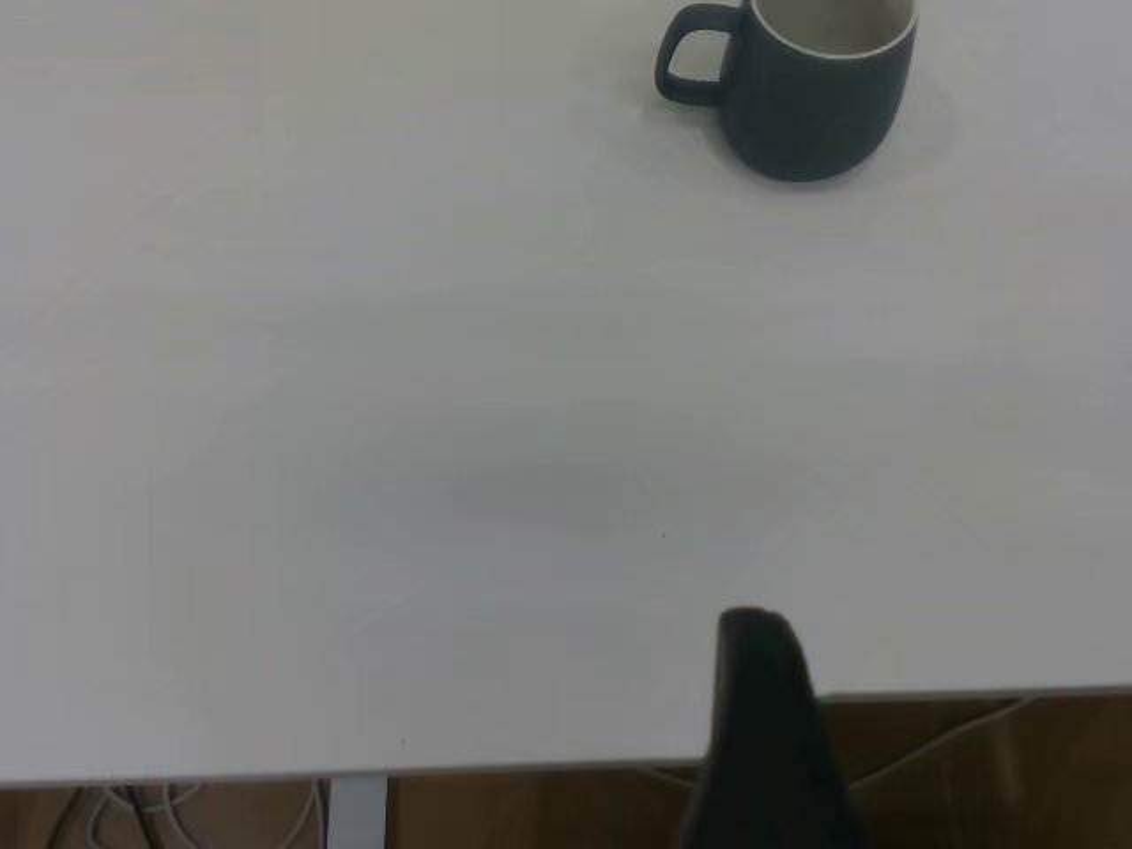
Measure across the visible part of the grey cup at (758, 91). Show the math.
Physical size: about 12.4 cm
Edges: (658, 91), (902, 91)
Size in pixels = 902 - 658 = 244 px
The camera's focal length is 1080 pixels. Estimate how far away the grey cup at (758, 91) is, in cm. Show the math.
Depth = focal length * physical size / size in pixels = 1080 * 12.4 / 244 = 54.9 cm
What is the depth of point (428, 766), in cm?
44.8
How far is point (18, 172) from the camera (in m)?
0.580
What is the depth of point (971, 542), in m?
0.496
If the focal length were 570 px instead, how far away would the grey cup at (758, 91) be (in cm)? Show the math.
Depth = focal length * physical size / size in pixels = 570 * 12.4 / 244 = 29.0 cm
